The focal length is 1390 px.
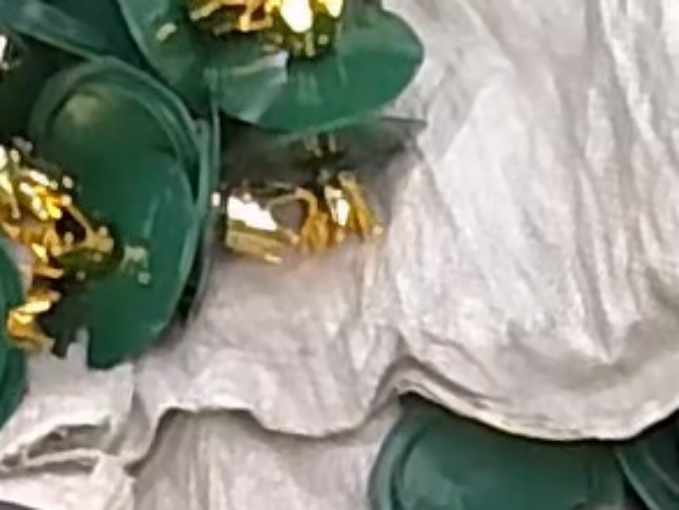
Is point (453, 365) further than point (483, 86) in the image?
No

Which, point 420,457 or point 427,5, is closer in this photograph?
point 420,457

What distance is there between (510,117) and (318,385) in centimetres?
12.7

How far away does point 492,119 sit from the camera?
0.514 meters

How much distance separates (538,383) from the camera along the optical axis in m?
0.455

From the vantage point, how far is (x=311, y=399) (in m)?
0.463

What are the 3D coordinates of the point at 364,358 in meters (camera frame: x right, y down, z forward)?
(0.008, 0.034, 0.462)

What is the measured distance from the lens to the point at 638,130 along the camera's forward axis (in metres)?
0.463

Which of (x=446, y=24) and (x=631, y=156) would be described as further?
(x=446, y=24)

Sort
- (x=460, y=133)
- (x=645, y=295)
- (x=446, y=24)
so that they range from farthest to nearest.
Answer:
1. (x=446, y=24)
2. (x=460, y=133)
3. (x=645, y=295)

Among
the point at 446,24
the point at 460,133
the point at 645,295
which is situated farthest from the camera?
the point at 446,24

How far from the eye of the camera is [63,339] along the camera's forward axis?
458 millimetres

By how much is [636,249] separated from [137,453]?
0.559 feet

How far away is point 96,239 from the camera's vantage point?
44.3cm

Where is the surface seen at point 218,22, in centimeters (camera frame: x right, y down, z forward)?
(-4.3, -8.4, 49.9)

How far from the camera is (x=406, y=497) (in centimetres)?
45.0

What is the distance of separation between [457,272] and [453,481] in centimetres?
7.0

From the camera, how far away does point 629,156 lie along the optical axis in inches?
18.32

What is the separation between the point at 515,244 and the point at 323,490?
0.345ft

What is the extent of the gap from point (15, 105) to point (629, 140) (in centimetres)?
20.9

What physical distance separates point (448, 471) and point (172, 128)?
0.472 ft

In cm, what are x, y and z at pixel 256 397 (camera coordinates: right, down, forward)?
(-2.7, 4.6, 44.6)

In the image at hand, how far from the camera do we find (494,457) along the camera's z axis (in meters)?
0.461
